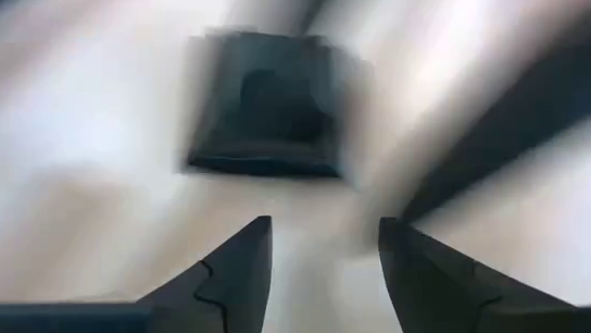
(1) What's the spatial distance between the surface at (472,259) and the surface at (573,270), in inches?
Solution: ~4 in
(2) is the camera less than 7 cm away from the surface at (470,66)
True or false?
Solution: False
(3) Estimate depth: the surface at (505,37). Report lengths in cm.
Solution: ~19 cm
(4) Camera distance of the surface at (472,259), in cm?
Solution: ~8 cm
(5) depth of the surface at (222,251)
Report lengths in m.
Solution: ~0.08 m
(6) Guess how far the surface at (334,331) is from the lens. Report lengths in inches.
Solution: ~5 in
